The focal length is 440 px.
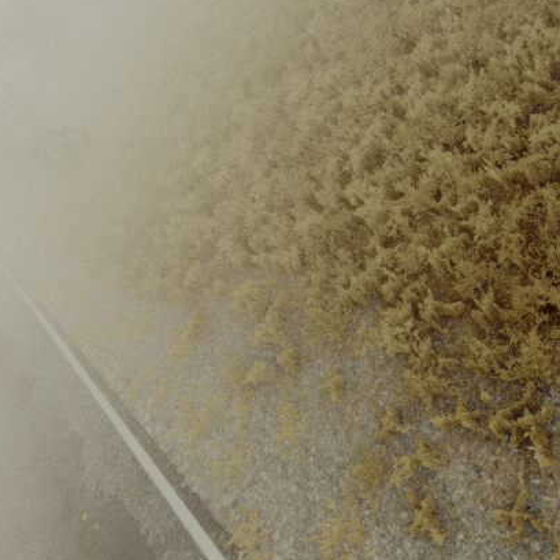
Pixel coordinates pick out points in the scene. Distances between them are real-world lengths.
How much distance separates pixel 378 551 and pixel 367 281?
121 inches

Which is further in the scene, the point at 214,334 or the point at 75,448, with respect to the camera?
the point at 75,448

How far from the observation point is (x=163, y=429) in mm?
8071

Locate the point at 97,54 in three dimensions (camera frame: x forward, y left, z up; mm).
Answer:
(29384, 11450, 14592)

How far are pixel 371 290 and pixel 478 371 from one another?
78.3 inches

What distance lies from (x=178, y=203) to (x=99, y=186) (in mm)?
6715

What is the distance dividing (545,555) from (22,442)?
37.7 feet

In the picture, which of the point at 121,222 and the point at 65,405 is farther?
the point at 121,222

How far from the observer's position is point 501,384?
4241 millimetres

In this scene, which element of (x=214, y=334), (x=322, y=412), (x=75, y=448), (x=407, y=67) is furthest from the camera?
(x=75, y=448)

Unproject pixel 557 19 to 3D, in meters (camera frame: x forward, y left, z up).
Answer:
(5.44, -3.87, 3.63)

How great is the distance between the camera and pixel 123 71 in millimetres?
21771

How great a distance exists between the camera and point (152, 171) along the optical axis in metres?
12.9

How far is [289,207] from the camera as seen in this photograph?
838 centimetres

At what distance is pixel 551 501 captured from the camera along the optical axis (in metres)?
3.58

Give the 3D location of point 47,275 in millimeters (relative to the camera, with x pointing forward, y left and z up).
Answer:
(16934, 8081, 214)

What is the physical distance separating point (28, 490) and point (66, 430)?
1.37 meters

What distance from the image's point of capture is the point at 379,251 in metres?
6.00

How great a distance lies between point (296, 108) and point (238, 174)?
6.58 ft

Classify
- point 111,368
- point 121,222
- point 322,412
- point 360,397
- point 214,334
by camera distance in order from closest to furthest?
point 360,397 → point 322,412 → point 214,334 → point 111,368 → point 121,222

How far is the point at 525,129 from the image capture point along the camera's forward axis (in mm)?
5214

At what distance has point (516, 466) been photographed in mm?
3868

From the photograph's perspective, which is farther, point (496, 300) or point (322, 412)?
point (322, 412)
